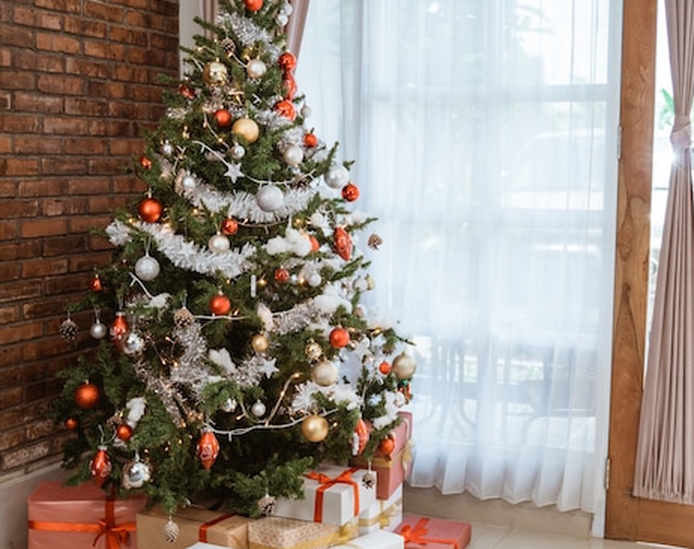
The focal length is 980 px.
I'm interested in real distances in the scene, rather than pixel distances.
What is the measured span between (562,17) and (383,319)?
3.84ft

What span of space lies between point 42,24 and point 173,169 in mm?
770

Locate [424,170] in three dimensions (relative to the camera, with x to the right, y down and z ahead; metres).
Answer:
(0.27, -0.37, 3.47)

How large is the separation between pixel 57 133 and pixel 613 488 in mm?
2244

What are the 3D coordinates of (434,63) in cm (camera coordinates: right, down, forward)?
(31, -73, 343)

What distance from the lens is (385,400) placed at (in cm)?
311

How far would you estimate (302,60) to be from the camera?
3.60m

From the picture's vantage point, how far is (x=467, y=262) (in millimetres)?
3448

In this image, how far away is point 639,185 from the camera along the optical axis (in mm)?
3238

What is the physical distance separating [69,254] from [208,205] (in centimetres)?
76

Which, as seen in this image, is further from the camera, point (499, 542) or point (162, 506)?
point (499, 542)

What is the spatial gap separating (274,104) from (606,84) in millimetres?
1106

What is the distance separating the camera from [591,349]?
3320 mm

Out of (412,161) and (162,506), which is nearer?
(162,506)

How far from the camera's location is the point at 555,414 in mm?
3374

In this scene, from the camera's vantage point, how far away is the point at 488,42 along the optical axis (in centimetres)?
334

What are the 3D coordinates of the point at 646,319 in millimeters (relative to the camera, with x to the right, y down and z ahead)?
(1007, 151, 3270)

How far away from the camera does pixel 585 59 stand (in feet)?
10.6

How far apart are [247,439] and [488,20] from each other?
1.61 m

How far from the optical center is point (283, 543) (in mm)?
2766
